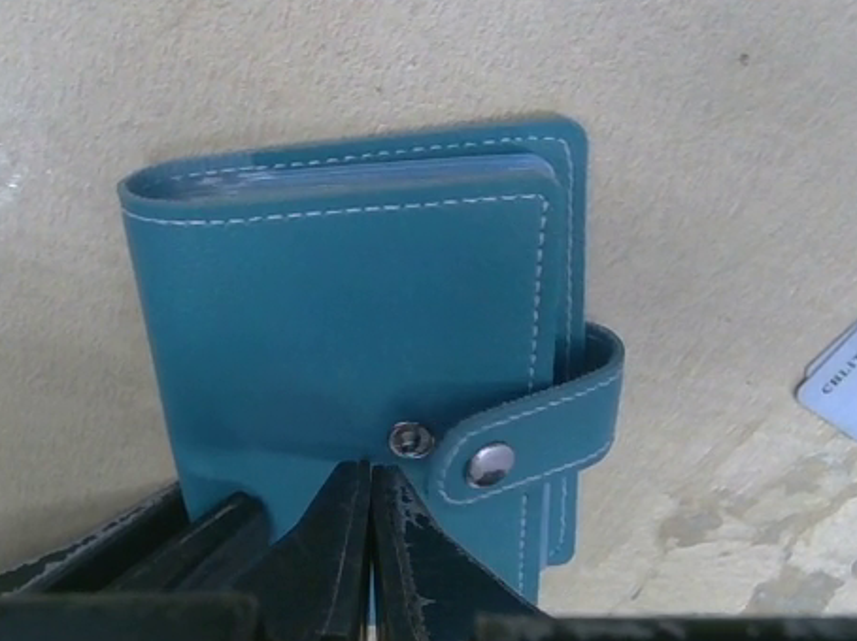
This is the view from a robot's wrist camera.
**Question:** Report fingertip-to-card holder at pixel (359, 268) range.
**Answer:** 1.6 in

